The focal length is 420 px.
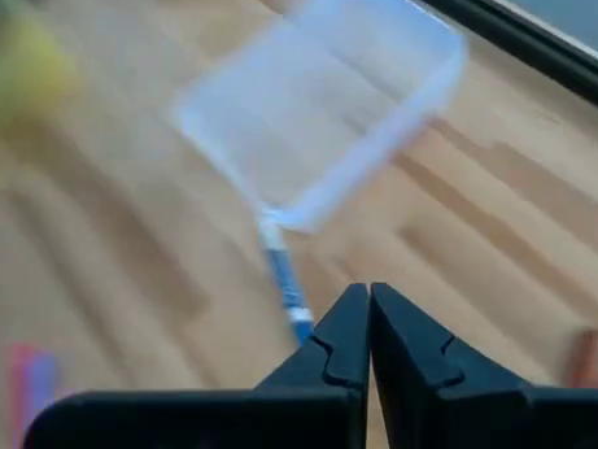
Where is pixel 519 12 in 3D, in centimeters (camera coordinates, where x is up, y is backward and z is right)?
(17.3, -32.5, 17.9)

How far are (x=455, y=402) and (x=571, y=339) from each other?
0.883 ft

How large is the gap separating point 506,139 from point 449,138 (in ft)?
0.142

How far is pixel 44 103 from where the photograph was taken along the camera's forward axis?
0.437 metres

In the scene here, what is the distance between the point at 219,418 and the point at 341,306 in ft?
0.179

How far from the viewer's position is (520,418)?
3.4 centimetres

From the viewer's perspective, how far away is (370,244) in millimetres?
312

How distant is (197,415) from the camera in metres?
0.035

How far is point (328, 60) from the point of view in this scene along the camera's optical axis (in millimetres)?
368

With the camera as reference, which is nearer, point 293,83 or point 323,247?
point 323,247

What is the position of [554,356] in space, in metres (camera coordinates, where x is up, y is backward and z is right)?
(-0.086, -0.259, 0.167)

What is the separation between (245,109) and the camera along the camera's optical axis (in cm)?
35.6

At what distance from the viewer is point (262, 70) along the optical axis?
337mm

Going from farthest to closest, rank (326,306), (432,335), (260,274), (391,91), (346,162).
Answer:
(391,91) → (260,274) → (326,306) → (346,162) → (432,335)

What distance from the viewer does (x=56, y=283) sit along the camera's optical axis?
36.4 centimetres

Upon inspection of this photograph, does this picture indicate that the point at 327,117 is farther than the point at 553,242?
Yes

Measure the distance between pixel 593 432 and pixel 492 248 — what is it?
281 mm

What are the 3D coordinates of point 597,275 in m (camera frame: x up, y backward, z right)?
(-0.035, -0.267, 0.203)

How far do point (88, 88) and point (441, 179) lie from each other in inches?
13.85

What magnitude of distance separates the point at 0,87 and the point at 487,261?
0.458 m

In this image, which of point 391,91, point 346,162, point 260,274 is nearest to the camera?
point 346,162

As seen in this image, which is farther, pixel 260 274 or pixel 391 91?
pixel 391 91

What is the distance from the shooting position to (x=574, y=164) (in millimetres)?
294
